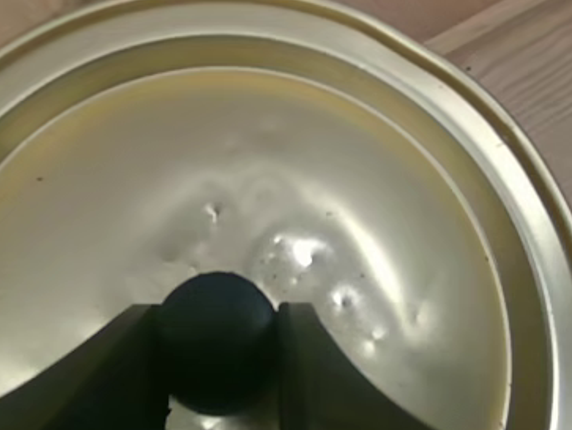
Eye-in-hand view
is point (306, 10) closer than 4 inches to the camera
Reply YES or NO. NO
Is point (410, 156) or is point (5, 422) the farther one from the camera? point (410, 156)
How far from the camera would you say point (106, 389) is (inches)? 3.6 inches
